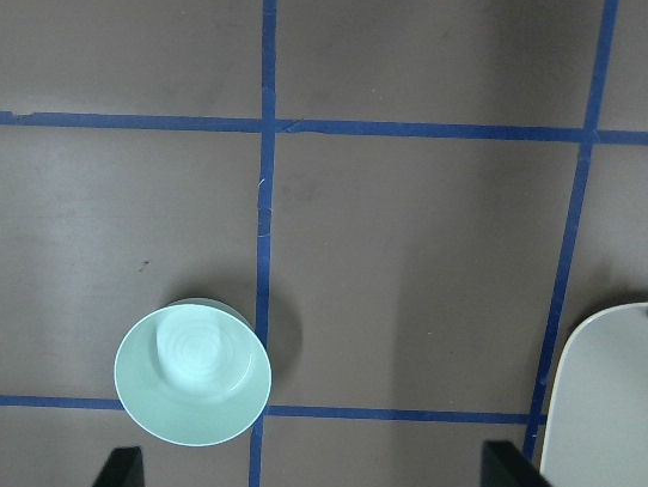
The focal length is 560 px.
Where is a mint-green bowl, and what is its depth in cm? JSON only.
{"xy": [191, 366], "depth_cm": 47.5}
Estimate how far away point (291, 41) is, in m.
0.400
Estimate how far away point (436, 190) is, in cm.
43.0
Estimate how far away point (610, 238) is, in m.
0.439
